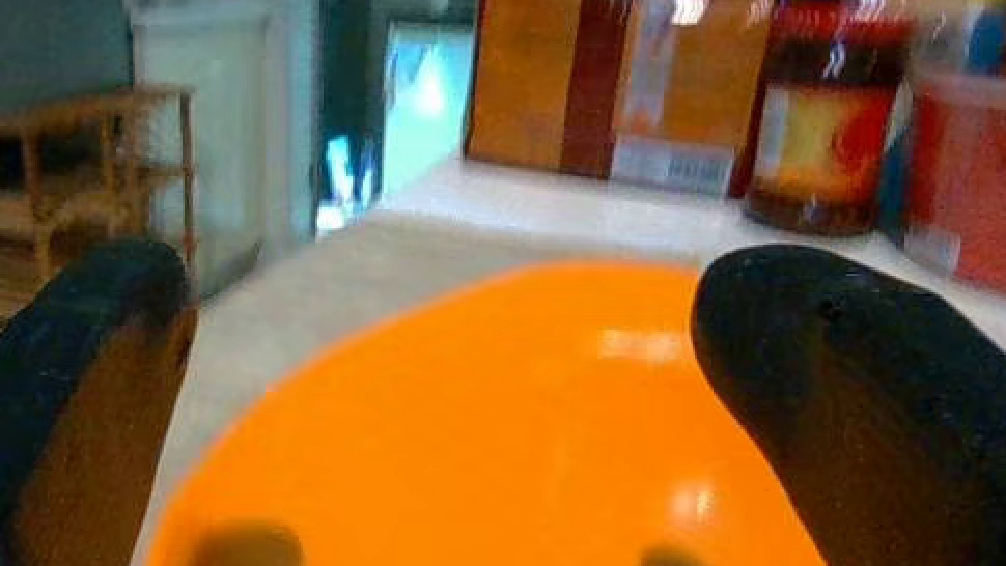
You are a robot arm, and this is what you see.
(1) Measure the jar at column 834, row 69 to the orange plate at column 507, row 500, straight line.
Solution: 298 millimeters
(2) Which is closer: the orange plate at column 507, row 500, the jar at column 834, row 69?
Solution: the orange plate
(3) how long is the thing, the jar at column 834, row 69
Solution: 112 millimeters
